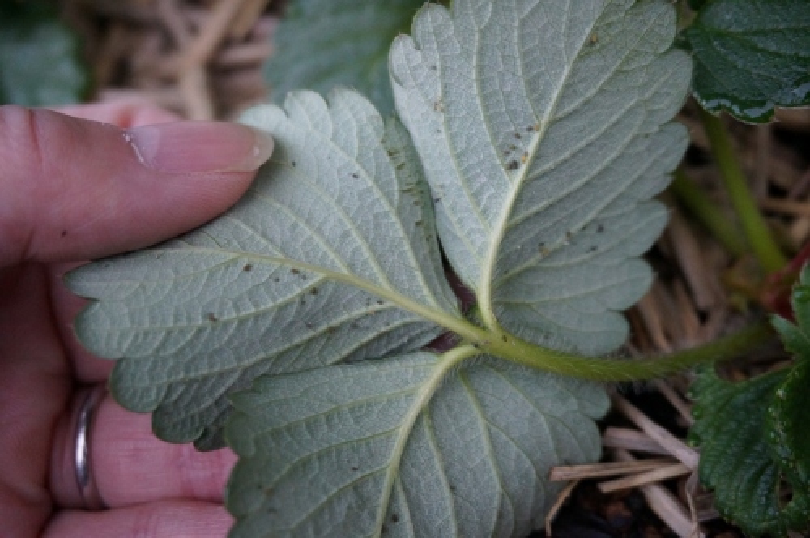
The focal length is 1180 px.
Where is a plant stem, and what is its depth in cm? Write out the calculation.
Position in the image: (627, 365)
Opposite edges: (481, 349), (770, 339)
Size in the image = √((770 - 481)² + (349 - 339)²) = 289 px
True size ≈ 4.2 cm
Depth = focal length × true size / size in the image = 1180 × 4.2 / 289 = 17.1 cm
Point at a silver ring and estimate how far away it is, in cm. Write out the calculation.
Position in the image: (85, 448)
Opposite edges: (86, 509), (91, 388)
Size in the image = √((91 - 86)² + (509 - 388)²) = 121 px
True size ≈ 1.9 cm
Depth = focal length × true size / size in the image = 1180 × 1.9 / 121 = 18.5 cm
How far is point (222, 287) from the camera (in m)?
0.158
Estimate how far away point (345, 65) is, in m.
0.209
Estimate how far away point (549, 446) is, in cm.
16.9
